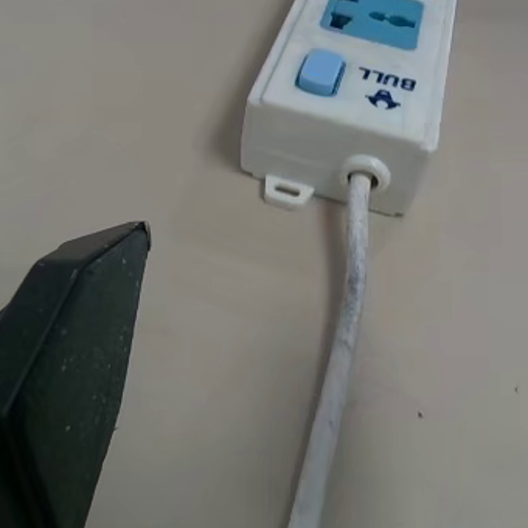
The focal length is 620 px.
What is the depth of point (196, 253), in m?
0.172
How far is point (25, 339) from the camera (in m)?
0.064
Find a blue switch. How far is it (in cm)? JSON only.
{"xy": [323, 69], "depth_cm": 17.7}
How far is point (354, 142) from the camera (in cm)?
17.4
